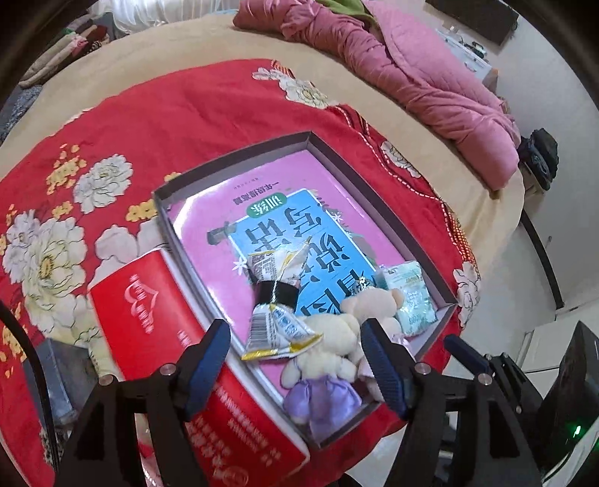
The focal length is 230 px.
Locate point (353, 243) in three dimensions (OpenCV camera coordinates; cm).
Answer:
(6.2, -0.1, 26.3)

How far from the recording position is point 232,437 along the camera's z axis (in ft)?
0.305

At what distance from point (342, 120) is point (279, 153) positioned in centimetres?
16.2

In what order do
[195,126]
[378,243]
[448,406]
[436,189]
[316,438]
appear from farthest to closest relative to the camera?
[436,189], [195,126], [378,243], [316,438], [448,406]

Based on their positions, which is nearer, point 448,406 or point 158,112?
point 448,406

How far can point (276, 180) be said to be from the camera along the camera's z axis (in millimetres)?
281

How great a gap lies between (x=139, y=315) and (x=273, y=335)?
3.94 inches

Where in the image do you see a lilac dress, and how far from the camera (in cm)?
(323, 400), 14.5 cm

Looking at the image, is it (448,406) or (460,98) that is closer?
(448,406)

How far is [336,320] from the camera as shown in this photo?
0.182 m

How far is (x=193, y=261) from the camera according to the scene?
0.707ft

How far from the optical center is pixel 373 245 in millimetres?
268

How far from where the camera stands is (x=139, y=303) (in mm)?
116

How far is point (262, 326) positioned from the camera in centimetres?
16.8

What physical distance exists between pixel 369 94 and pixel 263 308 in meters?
0.583

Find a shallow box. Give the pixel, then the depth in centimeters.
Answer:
(234, 156), 25.7 centimeters

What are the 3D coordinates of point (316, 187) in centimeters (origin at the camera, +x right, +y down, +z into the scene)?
(2.1, -7.1, 28.9)

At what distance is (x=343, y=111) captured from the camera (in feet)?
1.209

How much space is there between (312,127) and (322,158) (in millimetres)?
76
